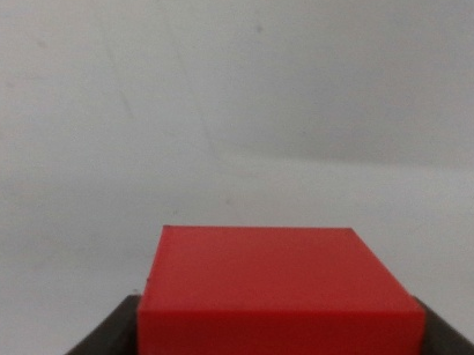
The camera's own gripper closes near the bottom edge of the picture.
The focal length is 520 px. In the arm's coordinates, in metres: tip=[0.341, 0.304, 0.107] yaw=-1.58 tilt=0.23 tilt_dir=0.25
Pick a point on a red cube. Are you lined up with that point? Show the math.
Red cube: at (281, 322)
Going straight down, the gripper lands at: (266, 340)
Gap right in the image ≈ 0.003 m
Gap up in the image ≈ 0.012 m
Image right, in the arm's axes = (cos(yaw), sin(yaw)) = (cos(-1.58), sin(-1.58)) = (-0.009, -1.000)
Image up, in the arm's axes = (-sin(yaw), cos(yaw)) = (1.000, -0.009)
Move = gap right × image right + gap up × image up = 0.003 × (-0.009, -1.000) + 0.012 × (1.000, -0.009) = (0.012, -0.003) m
New position = tip + move = (0.341, 0.304) + (0.012, -0.003) = (0.353, 0.301) m
Distance to move = √(0.012² + (-0.003)²) = 0.012 m
Lined up (within 0.02 m)? 0.012 < 0.02, so yes
